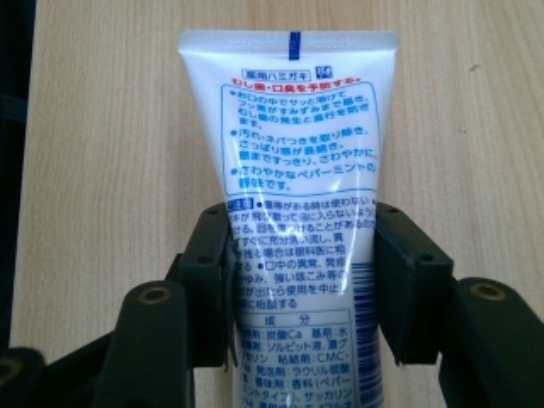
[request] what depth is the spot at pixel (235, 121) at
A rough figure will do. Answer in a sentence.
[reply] The depth of the spot at pixel (235, 121) is 0.08 metres.
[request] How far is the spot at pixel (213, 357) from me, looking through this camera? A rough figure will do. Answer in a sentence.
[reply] The distance between the lens and the spot at pixel (213, 357) is 0.07 metres.
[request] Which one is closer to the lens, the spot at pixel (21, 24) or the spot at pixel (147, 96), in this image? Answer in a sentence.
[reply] Looking at the spot at pixel (21, 24) and the spot at pixel (147, 96), the camera sits closer to the spot at pixel (147, 96).
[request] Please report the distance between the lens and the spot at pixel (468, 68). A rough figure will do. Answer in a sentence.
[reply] The depth at the spot at pixel (468, 68) is 0.14 metres.
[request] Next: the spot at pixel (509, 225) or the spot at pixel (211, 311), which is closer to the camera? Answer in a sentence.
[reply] Between the spot at pixel (509, 225) and the spot at pixel (211, 311), the one that comes first in depth is the spot at pixel (211, 311).
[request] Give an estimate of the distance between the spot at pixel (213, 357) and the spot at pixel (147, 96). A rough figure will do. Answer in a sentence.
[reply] The Euclidean distance from the spot at pixel (213, 357) to the spot at pixel (147, 96) measures 0.10 metres.
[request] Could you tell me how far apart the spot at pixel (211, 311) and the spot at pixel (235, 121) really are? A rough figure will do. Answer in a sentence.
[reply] The spot at pixel (211, 311) and the spot at pixel (235, 121) are 0.04 metres apart.
